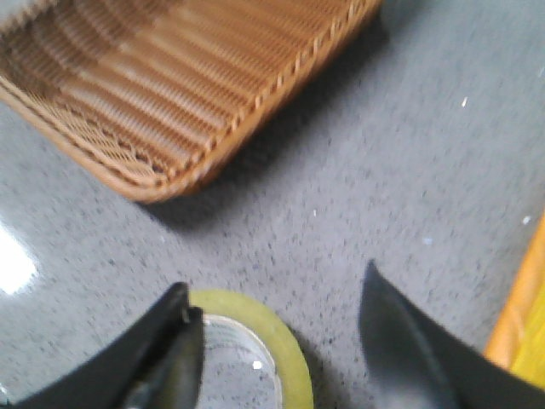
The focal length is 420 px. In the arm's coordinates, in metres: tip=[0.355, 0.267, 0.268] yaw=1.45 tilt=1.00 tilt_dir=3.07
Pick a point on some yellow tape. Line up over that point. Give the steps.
Yellow tape: at (233, 306)
Spot straight below the gripper: (299, 392)
Gap right in the image ≈ -0.032 m
Gap up in the image ≈ 0.041 m
Image right, in the arm's axes = (cos(yaw), sin(yaw)) = (cos(1.45), sin(1.45)) = (0.121, 0.993)
Image up, in the arm's axes = (-sin(yaw), cos(yaw)) = (-0.993, 0.121)
Move = gap right · image right + gap up · image up = -0.032 · (0.121, 0.993) + 0.041 · (-0.993, 0.121) = (-0.045, -0.027) m
New position = tip + move = (0.355, 0.267) + (-0.045, -0.027) = (0.310, 0.240) m
Distance to move = √((-0.045)² + (-0.027)²) = 0.052 m
Lined up already (within 0.02 m)? 0.052 ≥ 0.02, so no
